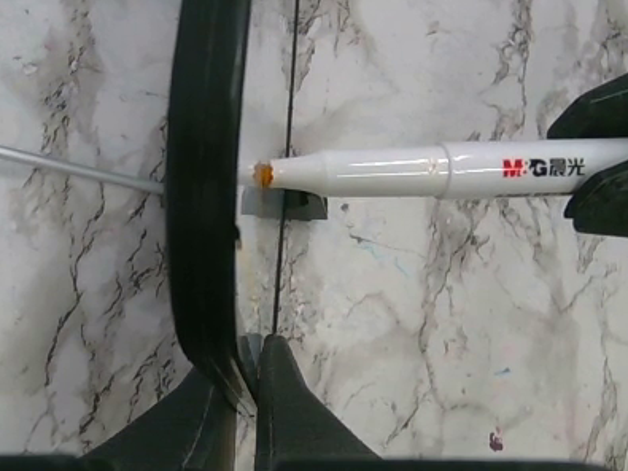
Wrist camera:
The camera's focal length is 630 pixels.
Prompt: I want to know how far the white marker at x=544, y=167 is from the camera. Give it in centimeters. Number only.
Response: 10.4

